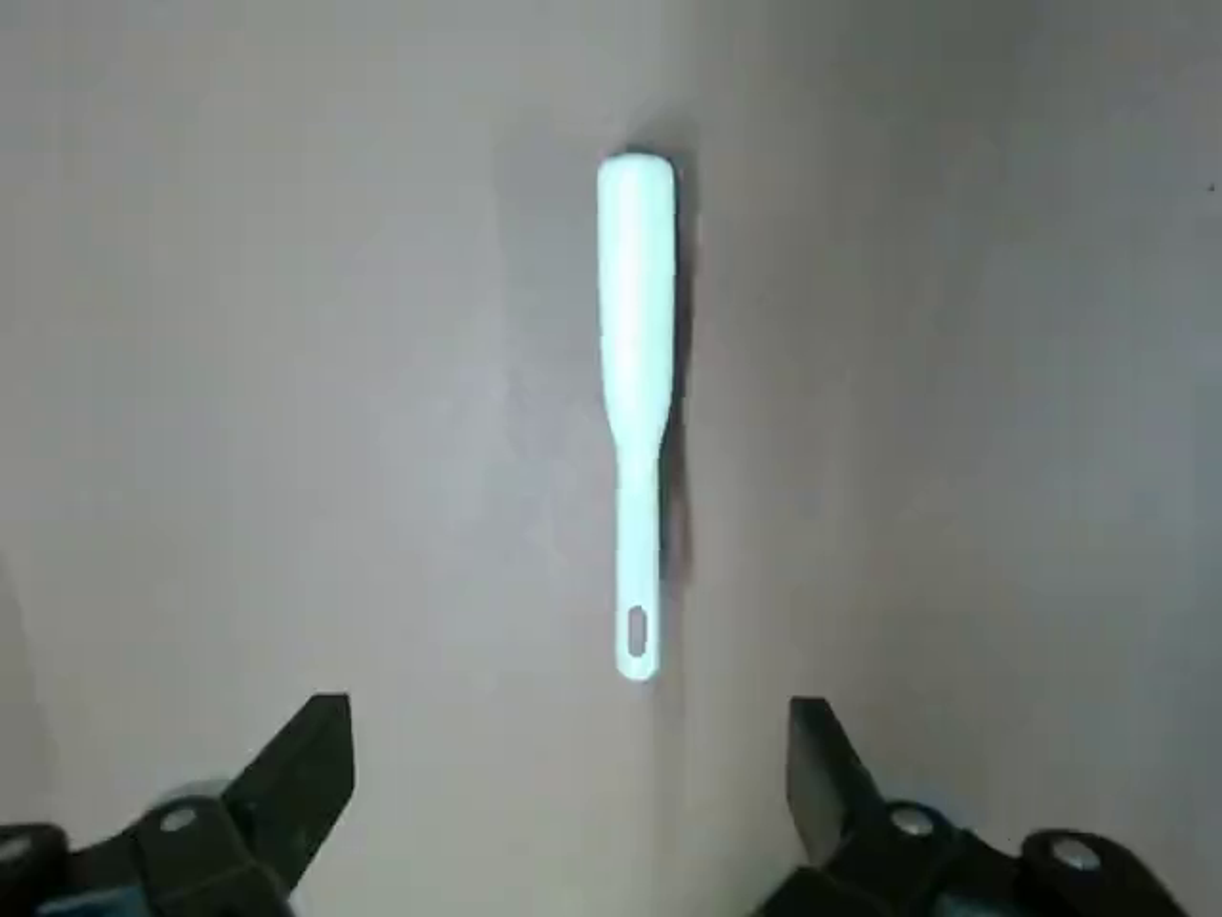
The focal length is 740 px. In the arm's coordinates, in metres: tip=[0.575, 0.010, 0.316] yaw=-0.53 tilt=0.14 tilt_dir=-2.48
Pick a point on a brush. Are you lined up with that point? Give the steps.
Brush: at (634, 411)
Where the gripper would land: (631, 442)
Offset right in the image ≈ 0.002 m
Offset up in the image ≈ 0.017 m
Image right, in the arm's axes = (cos(yaw), sin(yaw)) = (cos(-0.53), sin(-0.53)) = (0.863, -0.506)
Image up, in the arm's axes = (-sin(yaw), cos(yaw)) = (0.506, 0.863)
Move = offset right * image right + offset up * image up = 0.002 * (0.863, -0.506) + 0.017 * (0.506, 0.863) = (0.010, 0.014) m
Goal = tip + move = (0.575, 0.010) + (0.010, 0.014) = (0.585, 0.024) m
Distance to move = sqrt(0.010^2 + 0.014^2) = 0.017 m
Lined up (within 0.02 m)? 0.017 < 0.02, so yes
